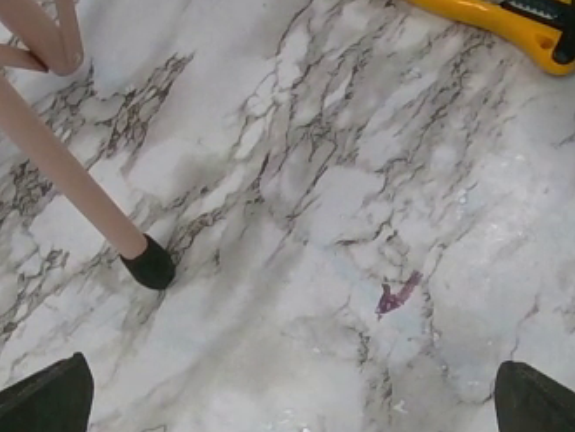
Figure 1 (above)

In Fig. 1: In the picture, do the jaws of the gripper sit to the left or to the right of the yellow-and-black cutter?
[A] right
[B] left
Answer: [B]
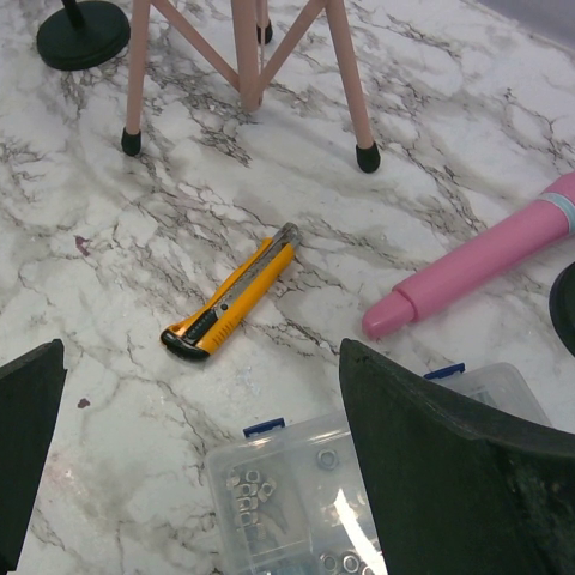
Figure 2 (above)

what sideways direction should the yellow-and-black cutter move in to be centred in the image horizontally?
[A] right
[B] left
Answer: [A]
